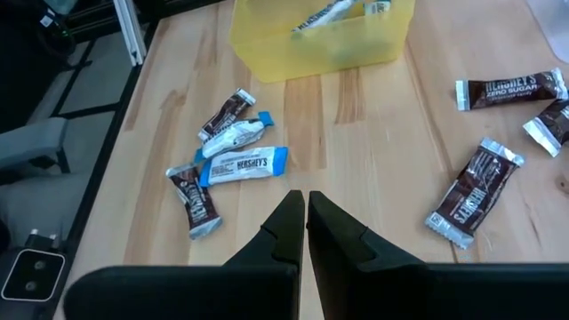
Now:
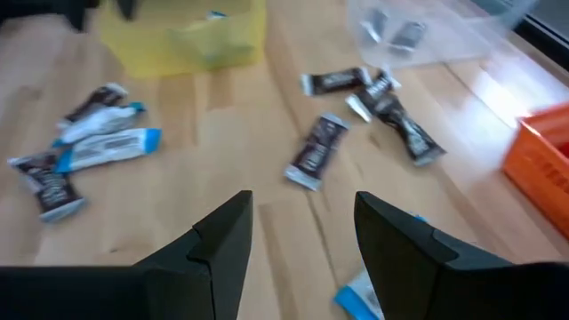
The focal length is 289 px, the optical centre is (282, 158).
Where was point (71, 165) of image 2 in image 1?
[210, 180]
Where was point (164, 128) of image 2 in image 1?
[291, 144]
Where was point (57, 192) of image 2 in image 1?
[200, 209]
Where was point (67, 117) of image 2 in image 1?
[205, 128]
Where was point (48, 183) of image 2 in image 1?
[193, 199]
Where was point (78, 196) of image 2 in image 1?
[216, 215]
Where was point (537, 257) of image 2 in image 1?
out of view
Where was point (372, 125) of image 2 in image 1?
[559, 160]
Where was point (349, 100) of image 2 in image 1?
[529, 124]
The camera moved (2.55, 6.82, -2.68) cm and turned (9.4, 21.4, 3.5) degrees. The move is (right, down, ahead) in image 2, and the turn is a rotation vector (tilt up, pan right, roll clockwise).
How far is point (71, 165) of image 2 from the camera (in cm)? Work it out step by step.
In image 1: (210, 180)
Lens distortion: small
Corrected for the turn = (210, 180) rotated by (-9.4, -21.4, -3.5) degrees = (75, 248)
Parallax in y = 248 − 165 = 83 px
Pixels from centre = 248 − 158 = 90 px
Depth = (focal length × move down − pixels from centre × move ahead) ÷ parallax = (289 × 6.82 − 90 × (-2.68)) ÷ 83 = (1970.98 − (-241.2)) ÷ 83 = 2212.18 ÷ 83 = 26.7 cm
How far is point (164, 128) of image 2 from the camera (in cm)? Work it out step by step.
In image 1: (291, 144)
Lens distortion: small
Corrected for the turn = (291, 144) rotated by (-9.4, -21.4, -3.5) degrees = (179, 196)
Parallax in y = 196 − 128 = 68 px
Pixels from centre = 196 − 158 = 38 px
Depth = (focal length × move down − pixels from centre × move ahead) ÷ parallax = (289 × 6.82 − 38 × (-2.68)) ÷ 68 = (1970.98 − (-101.84)) ÷ 68 = 2072.82 ÷ 68 = 30.5 cm
